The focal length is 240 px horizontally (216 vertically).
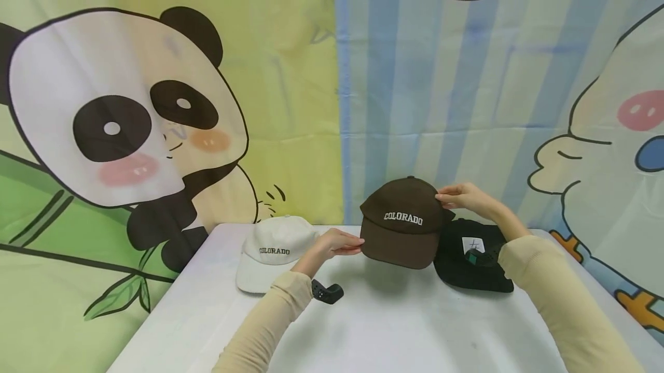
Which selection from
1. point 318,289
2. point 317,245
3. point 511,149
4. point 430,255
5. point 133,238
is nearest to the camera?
point 318,289

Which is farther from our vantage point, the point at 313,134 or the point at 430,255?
the point at 313,134

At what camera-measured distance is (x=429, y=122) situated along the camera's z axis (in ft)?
1.823

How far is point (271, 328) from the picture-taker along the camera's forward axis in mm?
324

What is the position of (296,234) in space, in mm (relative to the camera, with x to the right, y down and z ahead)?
(-95, 131, 602)

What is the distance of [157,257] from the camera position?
59.4cm

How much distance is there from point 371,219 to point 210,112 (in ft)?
1.544

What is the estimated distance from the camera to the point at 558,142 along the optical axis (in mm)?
579

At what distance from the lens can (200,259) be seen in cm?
65.9

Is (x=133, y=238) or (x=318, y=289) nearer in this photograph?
(x=318, y=289)

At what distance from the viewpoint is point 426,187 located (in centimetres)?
52.2

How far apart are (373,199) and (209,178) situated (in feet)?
1.521

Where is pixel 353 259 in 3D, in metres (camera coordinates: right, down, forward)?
(0.050, 0.213, 0.640)

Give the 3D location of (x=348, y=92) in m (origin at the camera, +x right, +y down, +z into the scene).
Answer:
(0.029, -0.228, 0.528)

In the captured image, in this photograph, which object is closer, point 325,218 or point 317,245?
point 317,245

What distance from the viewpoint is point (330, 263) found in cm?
63.0

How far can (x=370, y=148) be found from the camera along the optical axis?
596mm

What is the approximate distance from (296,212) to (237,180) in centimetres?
19.8

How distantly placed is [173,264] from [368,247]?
0.505m

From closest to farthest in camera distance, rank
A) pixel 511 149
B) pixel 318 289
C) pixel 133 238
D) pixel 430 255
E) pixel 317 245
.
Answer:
pixel 318 289 → pixel 317 245 → pixel 430 255 → pixel 133 238 → pixel 511 149

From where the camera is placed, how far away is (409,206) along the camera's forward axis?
0.501 meters

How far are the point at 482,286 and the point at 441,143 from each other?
38.0 cm

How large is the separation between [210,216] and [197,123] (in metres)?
0.331
